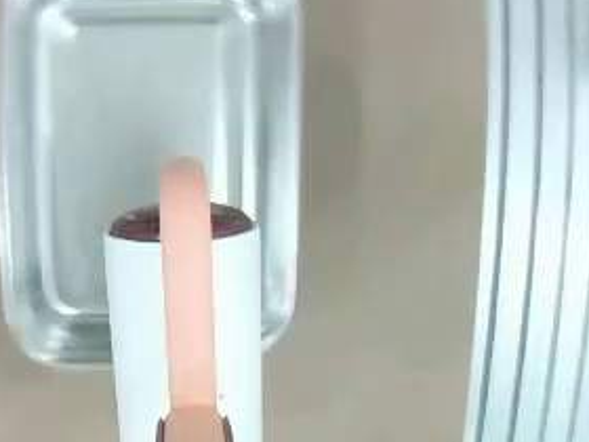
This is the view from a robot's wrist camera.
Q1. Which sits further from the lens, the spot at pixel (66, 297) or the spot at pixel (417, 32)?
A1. The spot at pixel (417, 32).

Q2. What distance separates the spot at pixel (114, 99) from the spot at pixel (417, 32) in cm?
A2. 16.2 centimeters.

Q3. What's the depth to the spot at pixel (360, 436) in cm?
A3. 41.5 centimeters.

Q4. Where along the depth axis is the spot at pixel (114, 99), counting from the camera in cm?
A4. 34.8 centimeters.

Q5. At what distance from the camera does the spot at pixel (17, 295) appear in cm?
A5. 31.6 centimeters.

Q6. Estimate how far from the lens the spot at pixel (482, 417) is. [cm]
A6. 59.7 centimeters.

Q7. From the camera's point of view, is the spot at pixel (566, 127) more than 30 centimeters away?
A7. Yes.

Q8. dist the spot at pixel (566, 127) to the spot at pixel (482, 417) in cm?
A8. 24.2 centimeters.

